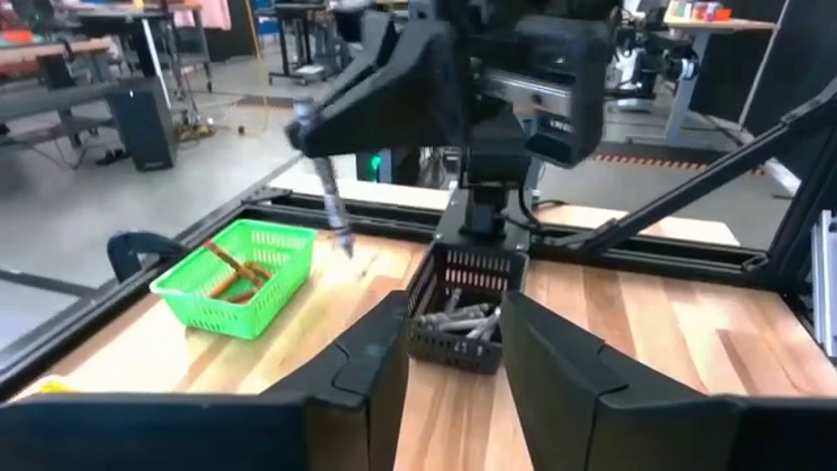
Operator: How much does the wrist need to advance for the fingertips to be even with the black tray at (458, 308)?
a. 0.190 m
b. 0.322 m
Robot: b
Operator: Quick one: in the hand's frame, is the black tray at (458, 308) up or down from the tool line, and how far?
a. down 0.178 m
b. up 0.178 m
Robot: a
